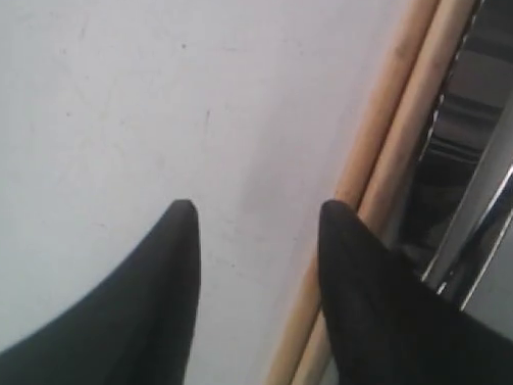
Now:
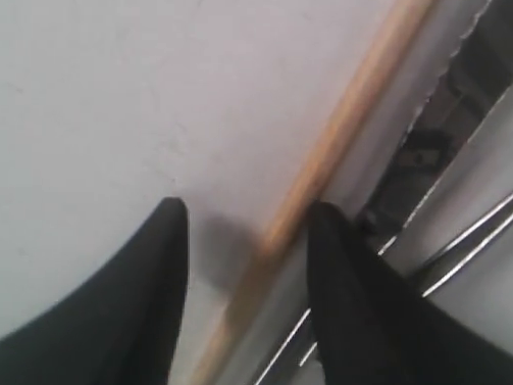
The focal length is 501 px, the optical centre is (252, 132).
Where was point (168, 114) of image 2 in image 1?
[207, 213]
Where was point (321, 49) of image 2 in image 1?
[310, 127]
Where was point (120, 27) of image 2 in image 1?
[155, 155]
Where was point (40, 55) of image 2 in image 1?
[104, 193]
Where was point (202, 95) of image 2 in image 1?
[228, 190]
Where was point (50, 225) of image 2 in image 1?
hidden
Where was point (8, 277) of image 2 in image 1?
hidden
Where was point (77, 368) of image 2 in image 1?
on the gripper
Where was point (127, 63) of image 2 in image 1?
[167, 181]
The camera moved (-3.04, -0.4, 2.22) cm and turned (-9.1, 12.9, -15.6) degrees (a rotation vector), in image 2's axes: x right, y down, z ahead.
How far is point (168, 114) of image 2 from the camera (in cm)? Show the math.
Match in image 1: (207, 213)
Lens distortion: small
Without the rotation = (207, 213) rotated by (9.1, -12.9, 15.6) degrees = (81, 104)
Parallax in x = 81 - 168 = -87 px
Pixels from centre = 81 - 252 = -171 px
Depth = (focal length * move right - pixels from centre * move ahead) / parallax = (501 * (-3.04) - (-171) * 2.22) / (-87) = (-1523.04 - (-379.62)) / (-87) = -1143.42 / (-87) = 13.1 cm
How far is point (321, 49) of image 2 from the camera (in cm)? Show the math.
Match in image 1: (310, 127)
Lens distortion: small
Without the rotation = (310, 127) rotated by (9.1, -12.9, 15.6) degrees = (208, 48)
Parallax in x = 208 - 321 = -113 px
Pixels from centre = 208 - 252 = -44 px
Depth = (focal length * move right - pixels from centre * move ahead) / parallax = (501 * (-3.04) - (-44) * 2.22) / (-113) = (-1523.04 - (-97.68)) / (-113) = -1425.36 / (-113) = 12.6 cm
